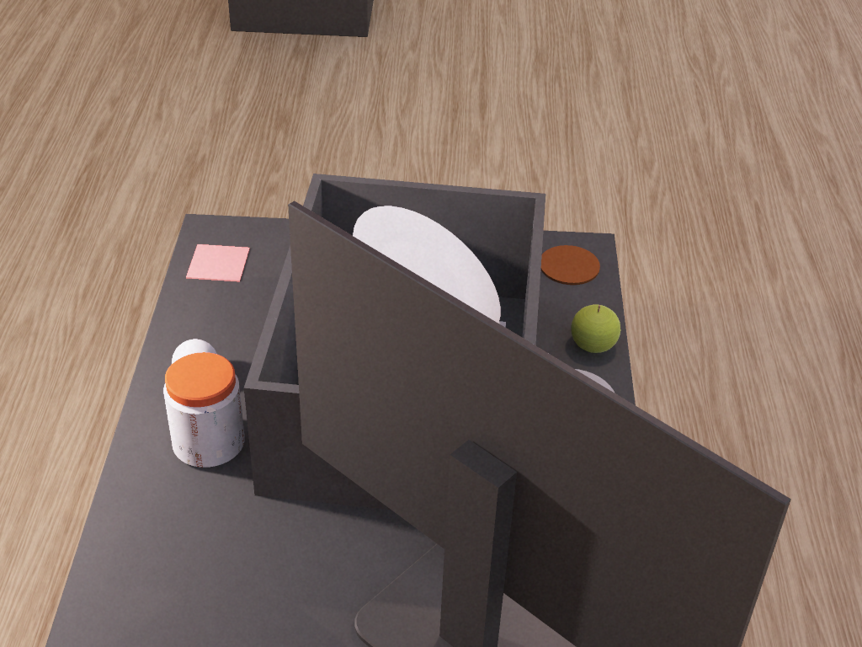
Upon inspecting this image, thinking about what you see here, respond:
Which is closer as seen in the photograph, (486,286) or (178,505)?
(178,505)

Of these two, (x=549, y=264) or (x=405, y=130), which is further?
(x=405, y=130)

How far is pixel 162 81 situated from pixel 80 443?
1472 mm

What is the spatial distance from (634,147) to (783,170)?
1.353 ft

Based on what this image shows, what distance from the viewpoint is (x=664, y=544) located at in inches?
37.65

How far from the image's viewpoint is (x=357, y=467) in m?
1.240

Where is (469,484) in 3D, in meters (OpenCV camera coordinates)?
(0.033, 0.140, 1.060)

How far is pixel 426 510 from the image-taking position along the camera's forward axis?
3.890ft

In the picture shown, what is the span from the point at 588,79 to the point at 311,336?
8.865 ft

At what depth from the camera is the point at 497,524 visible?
106.7 cm

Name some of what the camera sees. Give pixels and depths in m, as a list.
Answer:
- coaster [570,264]: 1.710 m

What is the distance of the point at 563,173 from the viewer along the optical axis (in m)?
3.314

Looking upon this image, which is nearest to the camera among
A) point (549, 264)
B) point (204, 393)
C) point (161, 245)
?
point (204, 393)

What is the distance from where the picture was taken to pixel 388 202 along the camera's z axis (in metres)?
1.572

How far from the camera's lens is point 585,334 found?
1545 millimetres

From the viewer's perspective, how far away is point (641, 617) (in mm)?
1026

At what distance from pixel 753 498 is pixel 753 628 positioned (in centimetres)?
147.2

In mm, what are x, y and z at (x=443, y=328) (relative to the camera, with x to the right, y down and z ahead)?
(10, 5, 1022)
